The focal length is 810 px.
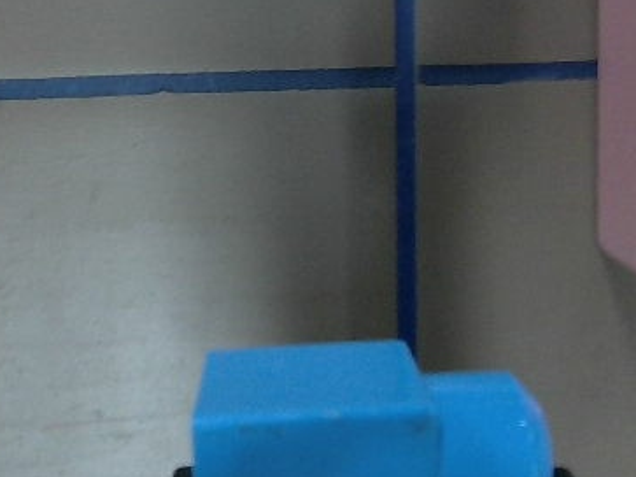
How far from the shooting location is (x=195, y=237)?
415 millimetres

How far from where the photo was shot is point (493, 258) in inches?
16.61

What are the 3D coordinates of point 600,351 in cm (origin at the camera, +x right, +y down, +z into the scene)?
(14.9, 6.0, 43.1)

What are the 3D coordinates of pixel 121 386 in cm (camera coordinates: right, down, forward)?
(-10.1, 7.6, 42.3)

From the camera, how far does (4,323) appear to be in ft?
1.366

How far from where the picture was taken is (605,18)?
0.399m

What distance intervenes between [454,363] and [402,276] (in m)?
0.055

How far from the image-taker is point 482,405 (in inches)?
5.65

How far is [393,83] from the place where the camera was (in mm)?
408

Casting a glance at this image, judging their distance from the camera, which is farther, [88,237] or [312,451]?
[88,237]

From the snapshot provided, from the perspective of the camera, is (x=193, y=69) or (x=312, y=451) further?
(x=193, y=69)

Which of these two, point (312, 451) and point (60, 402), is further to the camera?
point (60, 402)

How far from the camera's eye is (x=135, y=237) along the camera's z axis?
41.4 cm

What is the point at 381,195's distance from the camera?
416mm

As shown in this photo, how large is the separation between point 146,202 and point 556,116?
0.214 metres

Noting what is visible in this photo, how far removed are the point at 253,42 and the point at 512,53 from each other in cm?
13.2

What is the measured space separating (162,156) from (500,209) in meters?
0.175

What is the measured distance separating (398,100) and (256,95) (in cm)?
7.2

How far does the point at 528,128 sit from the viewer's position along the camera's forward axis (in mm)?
414

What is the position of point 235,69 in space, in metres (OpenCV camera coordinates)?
(-0.041, -0.085, 0.405)

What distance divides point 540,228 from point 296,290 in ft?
0.427
